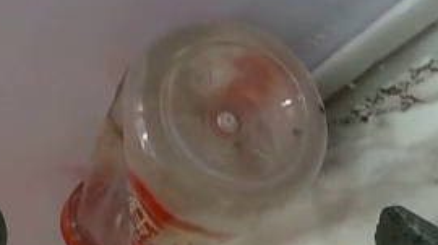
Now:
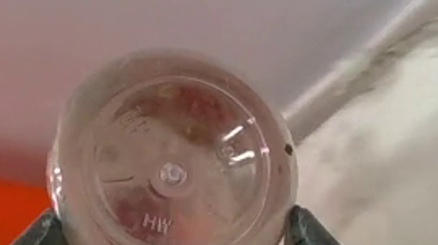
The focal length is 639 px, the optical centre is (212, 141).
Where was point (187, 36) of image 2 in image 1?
out of view
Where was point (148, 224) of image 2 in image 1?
moved
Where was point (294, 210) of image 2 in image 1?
on the gripper
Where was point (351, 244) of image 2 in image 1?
out of view
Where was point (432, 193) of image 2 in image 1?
out of view
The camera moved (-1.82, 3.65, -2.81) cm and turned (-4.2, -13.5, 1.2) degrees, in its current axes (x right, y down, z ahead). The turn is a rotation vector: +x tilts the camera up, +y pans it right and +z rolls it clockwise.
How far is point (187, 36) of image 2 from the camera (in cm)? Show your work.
Same point in image 1: out of view, so can't triangulate
Depth by eye ≈ 30.2 cm
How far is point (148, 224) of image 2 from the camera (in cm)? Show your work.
Same point in image 1: it moved, so can't triangulate
Depth by eye ≈ 13.6 cm
